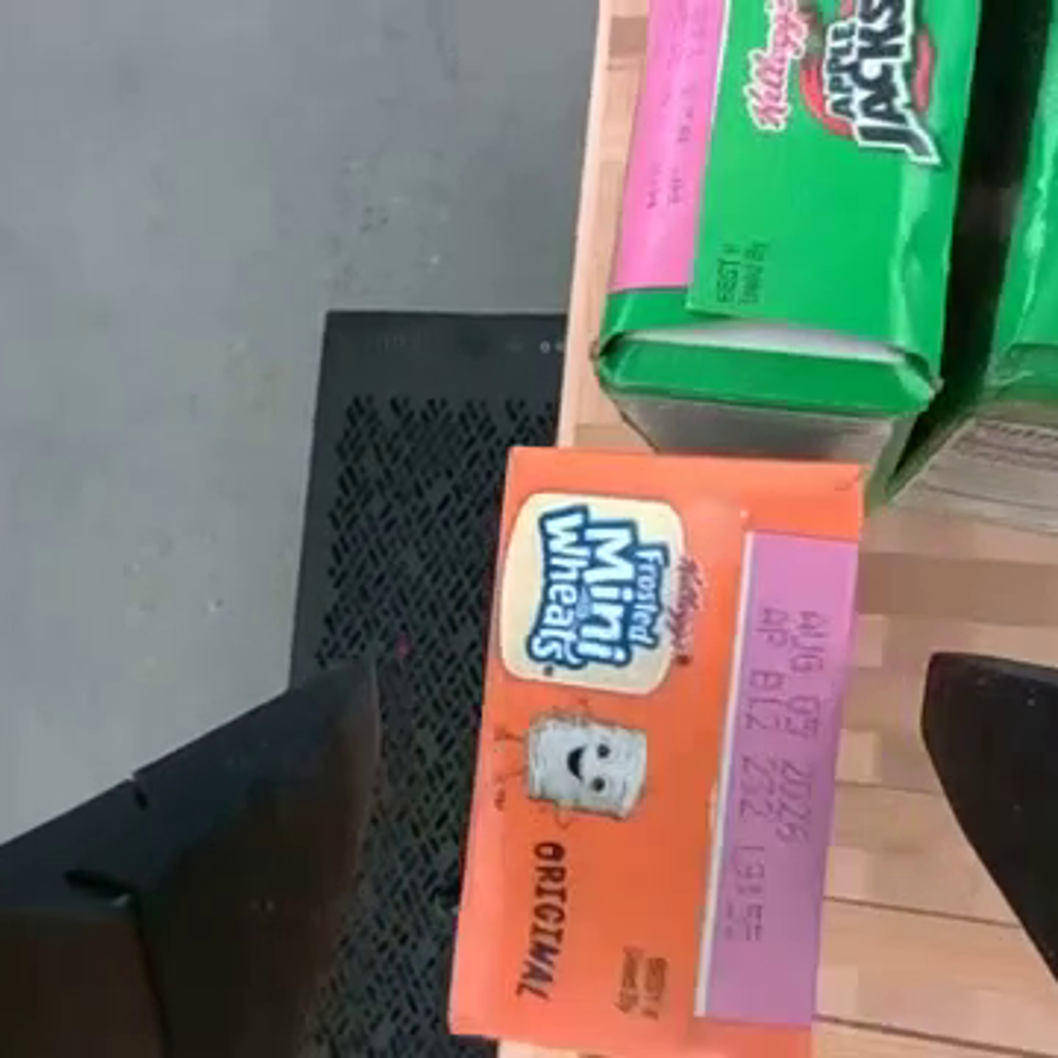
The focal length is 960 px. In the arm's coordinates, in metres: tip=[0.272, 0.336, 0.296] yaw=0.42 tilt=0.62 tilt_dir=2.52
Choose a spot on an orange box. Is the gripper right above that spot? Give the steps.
Orange box: pixel (659, 780)
Where the gripper would land: (649, 703)
Error right in the image ≈ 0.001 m
Error up in the image ≈ -0.009 m
Image right, in the arm's axes = (cos(yaw), sin(yaw)) = (cos(0.42), sin(0.42)) = (0.913, 0.408)
Image up, in the arm's axes = (-sin(yaw), cos(yaw)) = (-0.408, 0.913)
Move = error right × image right + error up × image up = 0.001 × (0.913, 0.408) + (-0.009) × (-0.408, 0.913) = (0.005, -0.008) m
New position = tip + move = (0.272, 0.336) + (0.005, -0.008) = (0.277, 0.328) m
Length of the move = √(0.005² + (-0.008)²) = 0.009 m
Lined up (within 0.02 m)? 0.009 < 0.02, so yes
